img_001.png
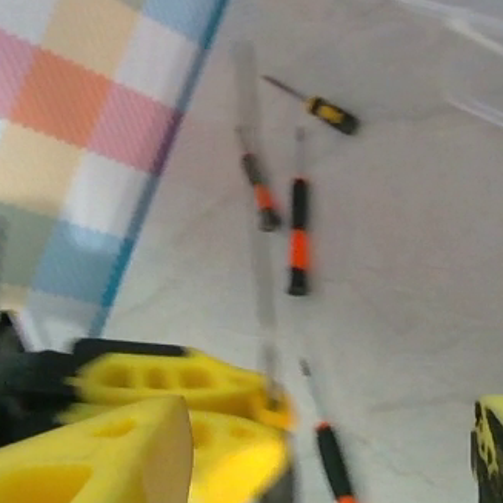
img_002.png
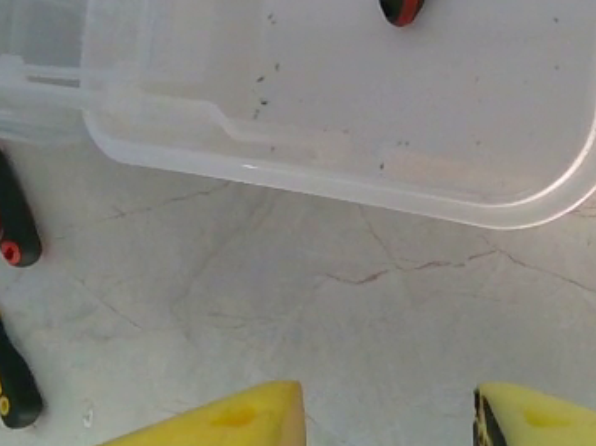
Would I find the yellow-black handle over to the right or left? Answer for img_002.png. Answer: left
